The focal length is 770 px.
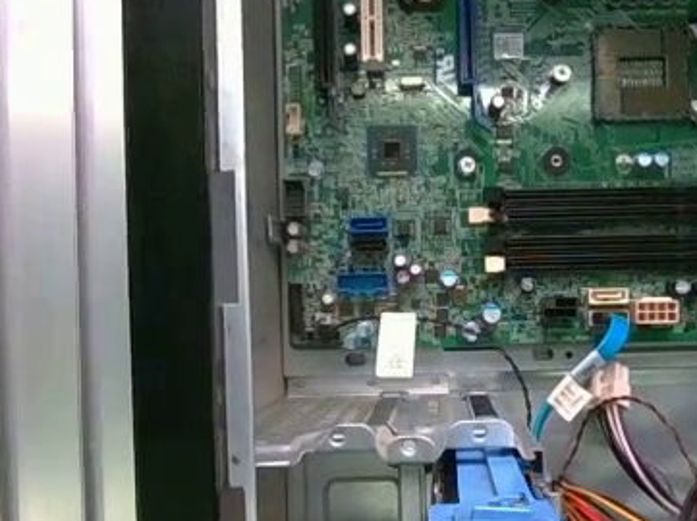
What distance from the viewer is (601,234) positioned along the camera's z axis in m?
0.32

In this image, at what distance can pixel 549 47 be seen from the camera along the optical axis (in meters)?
0.33

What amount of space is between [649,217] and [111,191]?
24.4cm

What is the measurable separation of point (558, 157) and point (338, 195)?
0.10m

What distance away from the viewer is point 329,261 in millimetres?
336

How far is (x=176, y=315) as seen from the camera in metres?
0.18

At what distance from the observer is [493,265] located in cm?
31.0

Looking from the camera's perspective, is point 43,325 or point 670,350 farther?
point 43,325

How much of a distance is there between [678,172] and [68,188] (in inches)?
10.90

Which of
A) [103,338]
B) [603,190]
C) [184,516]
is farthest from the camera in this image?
[103,338]

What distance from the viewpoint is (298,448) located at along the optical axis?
0.667 feet

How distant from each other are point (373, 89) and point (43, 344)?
0.19 meters

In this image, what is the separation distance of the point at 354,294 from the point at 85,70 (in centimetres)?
16.5

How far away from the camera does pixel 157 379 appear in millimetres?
183

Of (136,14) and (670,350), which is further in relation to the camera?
(670,350)

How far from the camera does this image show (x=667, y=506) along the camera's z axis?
28.8 centimetres

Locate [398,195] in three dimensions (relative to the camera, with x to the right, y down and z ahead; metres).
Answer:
(0.022, -0.028, 0.334)

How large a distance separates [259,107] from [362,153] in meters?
0.05

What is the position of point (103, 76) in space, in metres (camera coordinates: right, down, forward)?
(-0.111, -0.084, 0.373)

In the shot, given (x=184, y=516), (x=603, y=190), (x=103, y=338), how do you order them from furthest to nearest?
(x=103, y=338), (x=603, y=190), (x=184, y=516)

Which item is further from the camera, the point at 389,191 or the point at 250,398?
the point at 389,191

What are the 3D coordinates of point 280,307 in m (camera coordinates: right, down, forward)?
(-0.028, 0.021, 0.336)

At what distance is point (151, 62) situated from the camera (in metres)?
0.19
